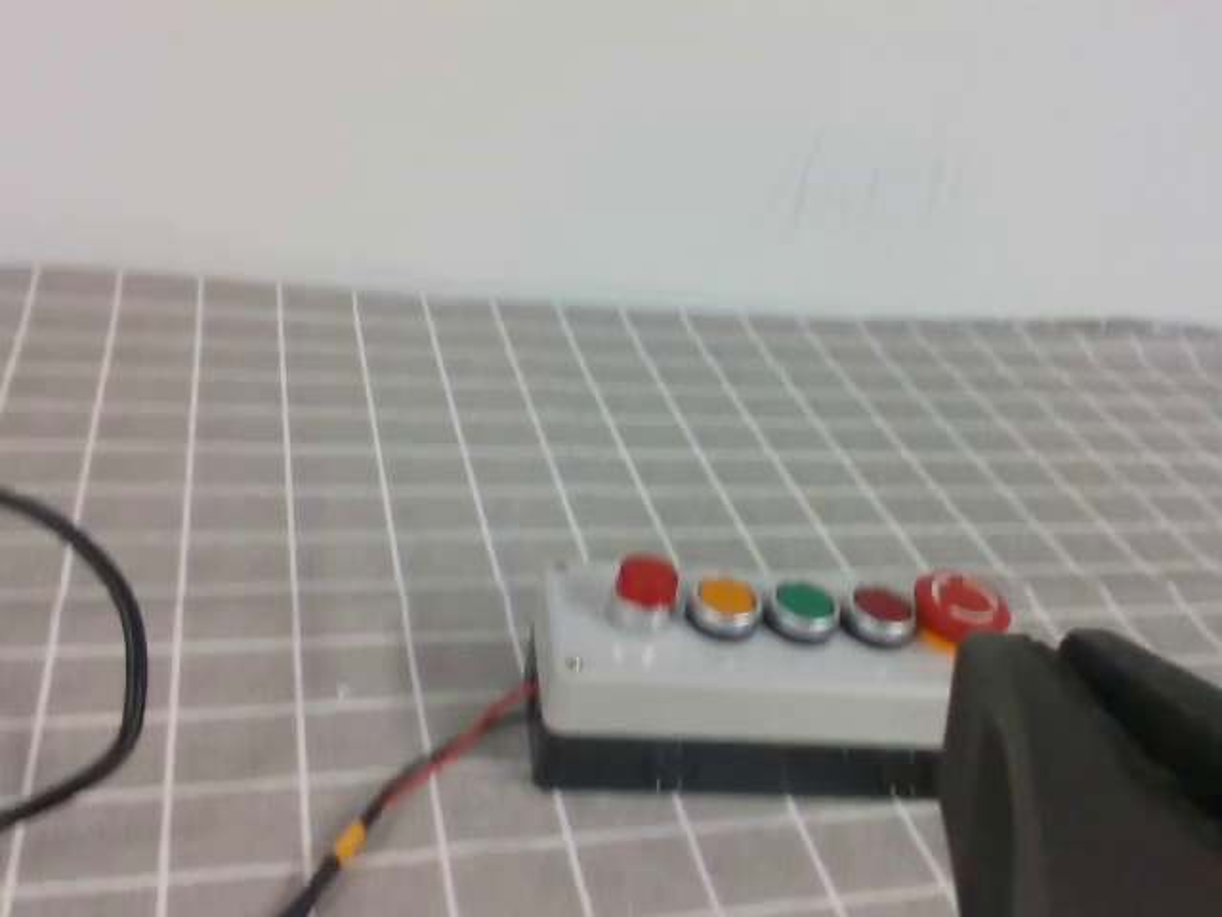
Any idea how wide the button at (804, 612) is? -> Around 2.6 centimeters.
